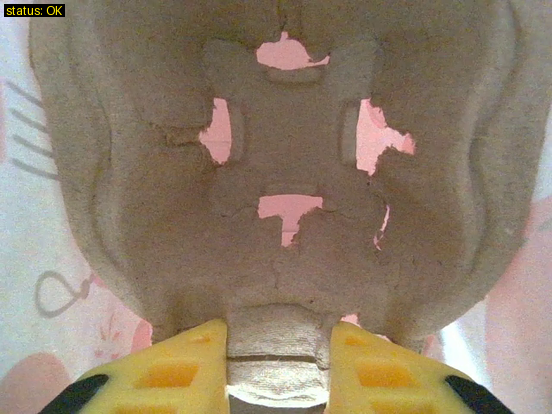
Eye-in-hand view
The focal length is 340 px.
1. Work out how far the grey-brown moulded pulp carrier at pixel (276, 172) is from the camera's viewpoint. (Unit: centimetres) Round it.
9 cm.
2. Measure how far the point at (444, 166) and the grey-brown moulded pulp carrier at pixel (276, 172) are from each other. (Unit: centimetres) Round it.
4 cm.
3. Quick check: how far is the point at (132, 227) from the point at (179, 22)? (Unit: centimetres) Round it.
5 cm.
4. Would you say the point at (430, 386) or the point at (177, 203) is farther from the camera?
The point at (177, 203).
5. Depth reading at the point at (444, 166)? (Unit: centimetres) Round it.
7 cm.
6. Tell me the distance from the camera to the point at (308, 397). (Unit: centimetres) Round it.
8 cm.
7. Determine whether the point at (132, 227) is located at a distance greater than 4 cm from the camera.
Yep.
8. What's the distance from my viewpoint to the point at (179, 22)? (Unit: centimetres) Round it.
8 cm.
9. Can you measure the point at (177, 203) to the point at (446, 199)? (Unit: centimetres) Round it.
7 cm.
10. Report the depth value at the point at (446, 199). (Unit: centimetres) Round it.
8 cm.
